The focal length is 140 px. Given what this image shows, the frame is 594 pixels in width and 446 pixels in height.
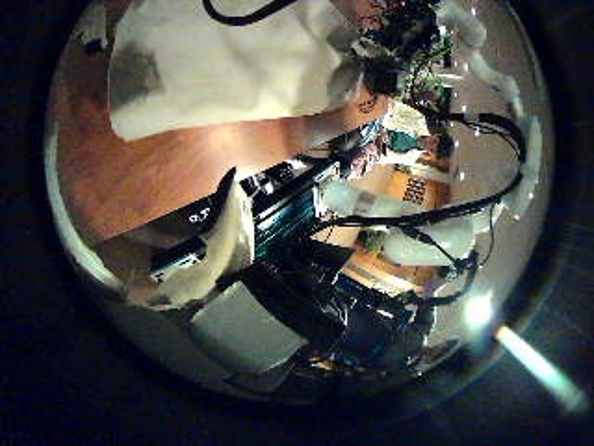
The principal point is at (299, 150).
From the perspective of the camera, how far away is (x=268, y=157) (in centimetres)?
21.6

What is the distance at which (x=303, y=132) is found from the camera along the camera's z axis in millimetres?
259

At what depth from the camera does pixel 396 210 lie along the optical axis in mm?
280

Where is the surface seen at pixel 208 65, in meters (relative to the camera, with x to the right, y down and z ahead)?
(-0.091, -0.085, 0.111)

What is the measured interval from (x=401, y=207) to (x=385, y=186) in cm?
527.4

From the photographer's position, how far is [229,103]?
0.449 feet

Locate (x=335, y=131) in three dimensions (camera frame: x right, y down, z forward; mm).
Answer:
(87, -47, 332)

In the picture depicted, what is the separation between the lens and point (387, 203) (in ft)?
1.002

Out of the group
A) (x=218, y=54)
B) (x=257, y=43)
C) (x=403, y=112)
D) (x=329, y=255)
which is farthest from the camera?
(x=403, y=112)

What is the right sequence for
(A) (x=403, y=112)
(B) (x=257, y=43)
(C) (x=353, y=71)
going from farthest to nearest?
(A) (x=403, y=112), (C) (x=353, y=71), (B) (x=257, y=43)

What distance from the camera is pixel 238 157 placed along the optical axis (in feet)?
0.597

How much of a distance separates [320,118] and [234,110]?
0.182 m

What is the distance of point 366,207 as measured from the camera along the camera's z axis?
0.324m

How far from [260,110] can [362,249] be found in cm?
497.8

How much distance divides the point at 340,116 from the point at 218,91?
11.17 inches

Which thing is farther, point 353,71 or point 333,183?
point 333,183

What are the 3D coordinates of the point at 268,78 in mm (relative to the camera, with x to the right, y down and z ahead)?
(-38, -87, 158)

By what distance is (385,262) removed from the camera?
296.5cm

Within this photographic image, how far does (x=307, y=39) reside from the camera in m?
0.173

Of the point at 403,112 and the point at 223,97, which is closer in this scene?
the point at 223,97

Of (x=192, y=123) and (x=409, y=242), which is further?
(x=409, y=242)

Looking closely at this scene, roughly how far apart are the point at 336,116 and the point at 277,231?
13.03 inches

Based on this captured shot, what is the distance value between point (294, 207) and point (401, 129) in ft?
3.331
